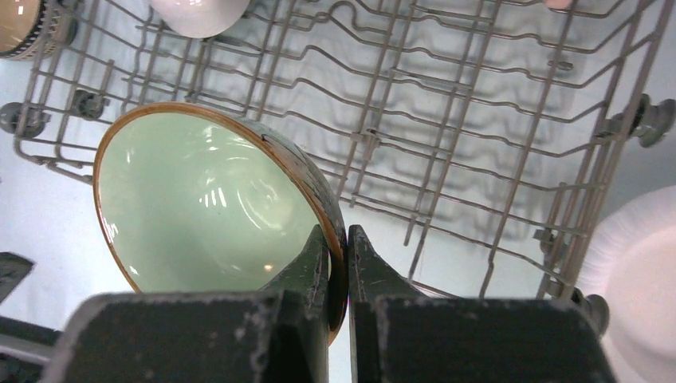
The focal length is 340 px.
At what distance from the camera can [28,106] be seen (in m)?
0.293

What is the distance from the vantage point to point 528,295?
0.941 feet

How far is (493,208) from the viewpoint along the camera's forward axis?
292 millimetres

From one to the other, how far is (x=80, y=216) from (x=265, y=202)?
347 mm

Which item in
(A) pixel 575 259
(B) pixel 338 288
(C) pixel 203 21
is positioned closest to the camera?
(B) pixel 338 288

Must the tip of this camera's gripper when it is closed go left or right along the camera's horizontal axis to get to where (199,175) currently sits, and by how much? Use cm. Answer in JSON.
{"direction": "left", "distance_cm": 6.9}

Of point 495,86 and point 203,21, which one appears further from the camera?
point 203,21

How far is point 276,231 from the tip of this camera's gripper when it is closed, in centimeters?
4.1

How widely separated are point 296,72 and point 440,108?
0.465 feet

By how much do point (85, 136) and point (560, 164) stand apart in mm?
492

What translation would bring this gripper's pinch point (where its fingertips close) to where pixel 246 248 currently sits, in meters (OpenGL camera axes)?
(-0.049, -0.012, -0.030)

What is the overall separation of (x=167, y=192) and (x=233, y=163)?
36 mm

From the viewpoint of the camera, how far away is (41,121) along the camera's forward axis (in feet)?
1.011

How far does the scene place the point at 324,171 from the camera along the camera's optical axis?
32.4 cm

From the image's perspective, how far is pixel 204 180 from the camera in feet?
0.557

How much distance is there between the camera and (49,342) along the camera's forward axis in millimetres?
32

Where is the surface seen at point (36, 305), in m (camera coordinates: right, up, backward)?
(-0.369, -0.137, -0.411)

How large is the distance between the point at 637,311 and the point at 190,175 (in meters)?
0.337

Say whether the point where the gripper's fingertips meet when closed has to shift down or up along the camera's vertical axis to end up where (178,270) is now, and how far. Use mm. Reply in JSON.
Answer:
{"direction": "down", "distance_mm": 22}

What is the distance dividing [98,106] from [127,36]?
0.299 feet

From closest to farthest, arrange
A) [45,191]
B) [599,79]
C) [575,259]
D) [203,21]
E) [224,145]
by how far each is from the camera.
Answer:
1. [224,145]
2. [575,259]
3. [599,79]
4. [203,21]
5. [45,191]

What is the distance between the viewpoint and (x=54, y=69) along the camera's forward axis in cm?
30.3

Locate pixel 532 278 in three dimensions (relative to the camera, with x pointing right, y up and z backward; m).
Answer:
(0.160, -0.072, -0.284)

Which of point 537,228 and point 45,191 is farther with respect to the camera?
point 45,191

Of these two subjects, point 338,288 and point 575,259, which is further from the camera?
point 575,259

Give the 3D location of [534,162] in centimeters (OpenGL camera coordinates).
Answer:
(16.1, 2.5, -28.4)

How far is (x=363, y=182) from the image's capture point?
31.8 centimetres
